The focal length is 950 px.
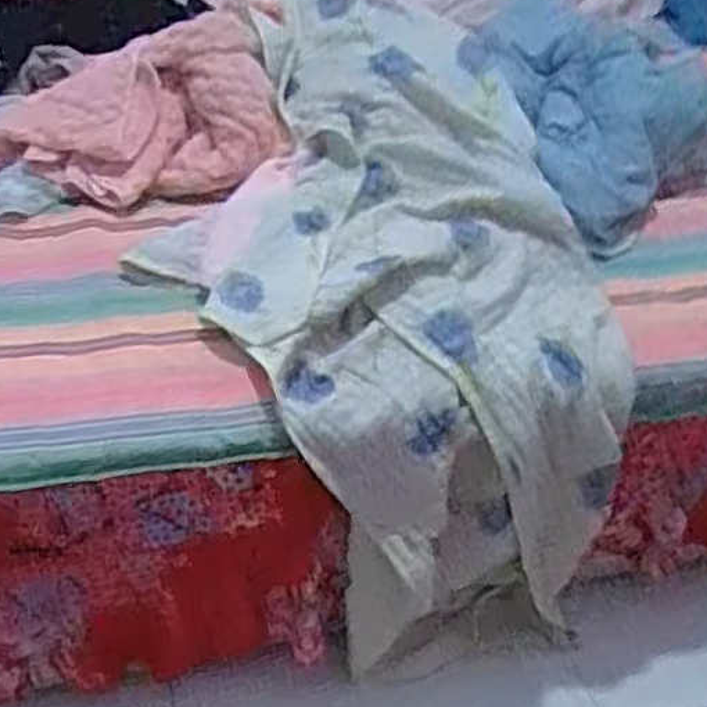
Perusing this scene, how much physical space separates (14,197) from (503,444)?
2.427ft

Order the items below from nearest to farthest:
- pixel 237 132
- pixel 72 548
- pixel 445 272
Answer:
pixel 72 548
pixel 445 272
pixel 237 132

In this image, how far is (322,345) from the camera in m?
1.141

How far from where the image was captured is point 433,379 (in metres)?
1.140

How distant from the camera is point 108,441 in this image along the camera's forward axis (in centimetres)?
104.5

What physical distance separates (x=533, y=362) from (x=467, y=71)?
1.443 feet

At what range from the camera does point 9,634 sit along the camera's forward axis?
3.751ft

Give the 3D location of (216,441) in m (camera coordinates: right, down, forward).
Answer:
(-0.155, 0.100, 1.064)

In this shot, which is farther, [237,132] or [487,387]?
[237,132]

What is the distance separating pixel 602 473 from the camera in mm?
1269

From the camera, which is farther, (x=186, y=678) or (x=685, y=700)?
(x=685, y=700)

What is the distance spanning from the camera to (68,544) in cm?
108.9

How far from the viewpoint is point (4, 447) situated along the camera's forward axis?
0.998 metres

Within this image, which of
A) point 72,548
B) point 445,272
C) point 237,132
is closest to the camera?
point 72,548

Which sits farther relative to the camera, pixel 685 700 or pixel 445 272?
pixel 685 700

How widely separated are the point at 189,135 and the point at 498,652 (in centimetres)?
87.8

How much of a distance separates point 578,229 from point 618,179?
0.210 meters

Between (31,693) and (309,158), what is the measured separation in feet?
2.679

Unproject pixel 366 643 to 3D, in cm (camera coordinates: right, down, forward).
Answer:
(1.8, 39.9, 128.6)

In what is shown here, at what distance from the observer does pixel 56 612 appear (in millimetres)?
1150

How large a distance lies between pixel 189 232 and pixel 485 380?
0.439 m

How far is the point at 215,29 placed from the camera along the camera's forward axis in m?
1.322

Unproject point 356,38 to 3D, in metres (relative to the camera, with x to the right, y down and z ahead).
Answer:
(0.004, -0.466, 1.433)
